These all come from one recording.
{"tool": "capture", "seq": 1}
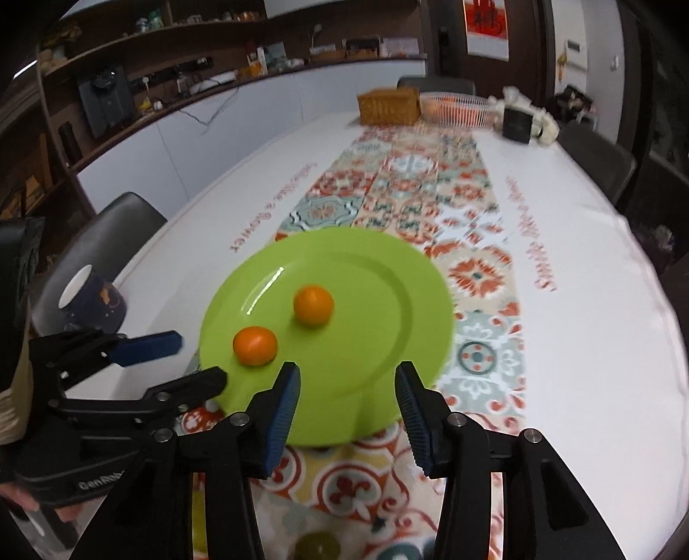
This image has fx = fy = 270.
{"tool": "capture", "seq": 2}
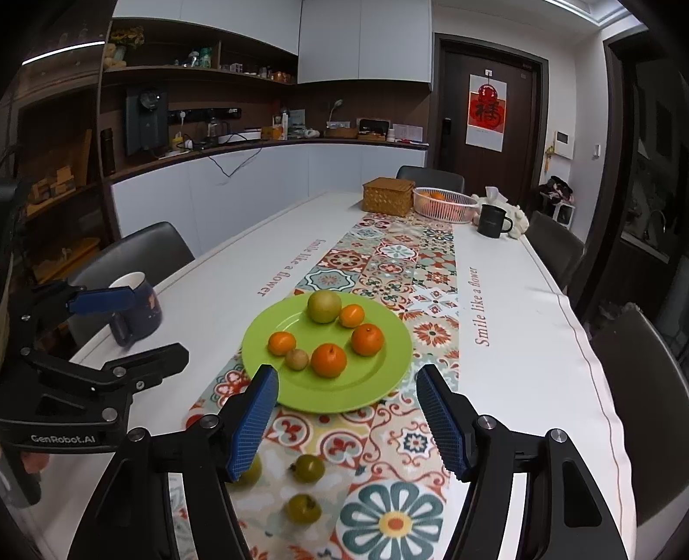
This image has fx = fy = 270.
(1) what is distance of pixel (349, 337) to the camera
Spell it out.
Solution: fourteen inches
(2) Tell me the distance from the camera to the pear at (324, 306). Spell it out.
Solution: fourteen inches
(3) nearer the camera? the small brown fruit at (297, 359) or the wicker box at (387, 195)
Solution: the small brown fruit
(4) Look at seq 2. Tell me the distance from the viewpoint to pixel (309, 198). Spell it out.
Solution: forty-three inches
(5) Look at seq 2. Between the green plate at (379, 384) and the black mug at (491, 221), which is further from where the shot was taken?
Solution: the black mug
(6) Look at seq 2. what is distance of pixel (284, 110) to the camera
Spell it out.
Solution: eighty inches
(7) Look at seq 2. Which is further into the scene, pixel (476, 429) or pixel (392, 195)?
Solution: pixel (392, 195)
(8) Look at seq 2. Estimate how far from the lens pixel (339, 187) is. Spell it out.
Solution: seventy-nine inches
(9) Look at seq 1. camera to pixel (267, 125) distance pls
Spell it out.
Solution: fifty-three inches
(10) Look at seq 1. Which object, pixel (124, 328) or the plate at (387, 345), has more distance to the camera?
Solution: pixel (124, 328)
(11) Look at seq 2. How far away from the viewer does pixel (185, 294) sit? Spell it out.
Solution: eighteen inches
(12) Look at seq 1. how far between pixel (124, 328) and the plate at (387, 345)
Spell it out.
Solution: thirteen inches
